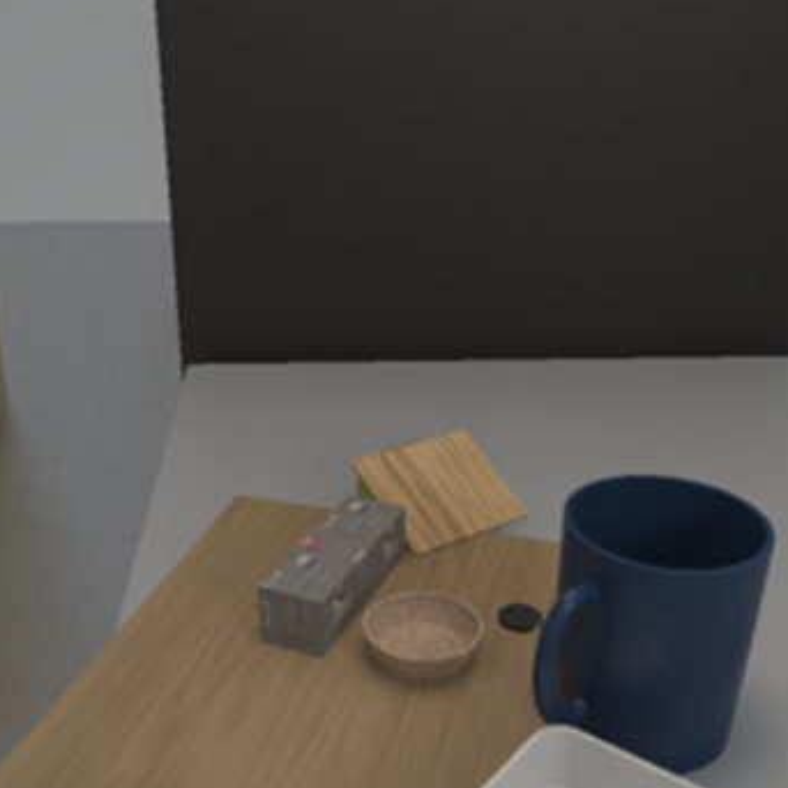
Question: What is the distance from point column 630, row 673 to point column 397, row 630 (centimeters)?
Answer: 16.2

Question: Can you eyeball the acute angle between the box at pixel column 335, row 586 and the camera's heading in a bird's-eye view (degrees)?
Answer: 22

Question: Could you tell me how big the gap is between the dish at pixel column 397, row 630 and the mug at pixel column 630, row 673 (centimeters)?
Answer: 4.2

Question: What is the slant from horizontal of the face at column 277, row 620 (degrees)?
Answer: 90

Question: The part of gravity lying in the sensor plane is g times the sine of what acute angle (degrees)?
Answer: 68

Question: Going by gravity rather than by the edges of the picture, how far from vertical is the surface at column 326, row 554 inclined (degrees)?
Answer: 90

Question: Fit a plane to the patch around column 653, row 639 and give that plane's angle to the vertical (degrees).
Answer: 1

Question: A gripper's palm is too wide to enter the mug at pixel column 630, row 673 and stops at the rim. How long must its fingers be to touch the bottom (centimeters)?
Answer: 11.4

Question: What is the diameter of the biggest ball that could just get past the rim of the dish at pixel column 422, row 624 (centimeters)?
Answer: 6.3

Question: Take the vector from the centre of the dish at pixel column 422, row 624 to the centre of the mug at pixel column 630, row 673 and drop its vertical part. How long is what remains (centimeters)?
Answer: 12.3

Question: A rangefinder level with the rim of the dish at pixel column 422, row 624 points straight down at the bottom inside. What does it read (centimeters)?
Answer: 1.6

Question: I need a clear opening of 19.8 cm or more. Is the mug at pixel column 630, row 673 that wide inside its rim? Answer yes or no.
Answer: No.

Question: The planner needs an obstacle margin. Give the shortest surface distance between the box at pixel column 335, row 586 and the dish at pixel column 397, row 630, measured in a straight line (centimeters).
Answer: 1.6

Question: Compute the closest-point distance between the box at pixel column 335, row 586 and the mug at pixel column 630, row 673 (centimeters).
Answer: 12.5

